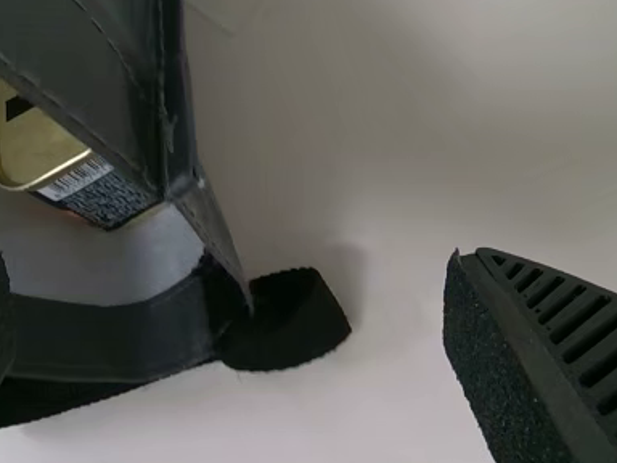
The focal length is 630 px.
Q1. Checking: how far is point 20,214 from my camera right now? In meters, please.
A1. Roughly 0.219 meters

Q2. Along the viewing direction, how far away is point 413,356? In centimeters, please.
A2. Roughly 21.3 centimeters

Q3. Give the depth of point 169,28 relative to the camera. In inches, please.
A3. Roughly 5.9 inches

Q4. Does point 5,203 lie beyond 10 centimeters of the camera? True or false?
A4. True

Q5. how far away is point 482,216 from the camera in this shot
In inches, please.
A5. Roughly 8.5 inches

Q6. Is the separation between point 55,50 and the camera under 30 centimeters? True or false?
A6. True

